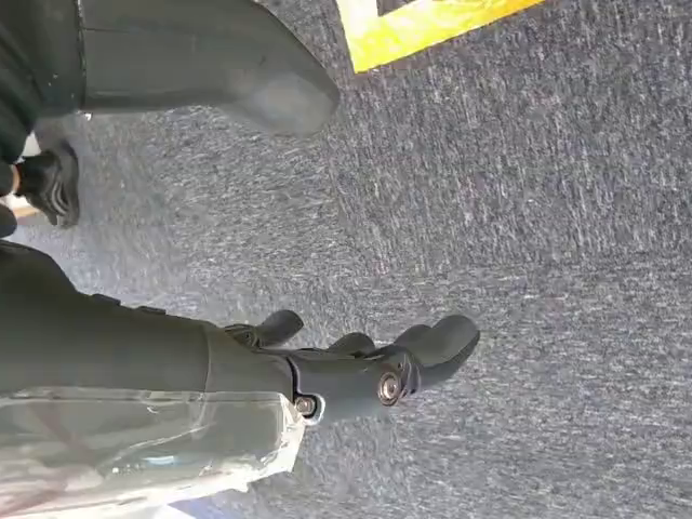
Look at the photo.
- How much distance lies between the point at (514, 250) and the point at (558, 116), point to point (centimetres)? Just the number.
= 18.6
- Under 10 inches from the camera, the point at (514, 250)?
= no
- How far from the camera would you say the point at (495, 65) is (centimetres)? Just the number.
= 58.8
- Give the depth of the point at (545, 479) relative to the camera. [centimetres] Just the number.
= 75.5
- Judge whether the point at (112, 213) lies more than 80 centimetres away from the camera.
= yes
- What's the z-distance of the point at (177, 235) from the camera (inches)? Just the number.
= 44.8
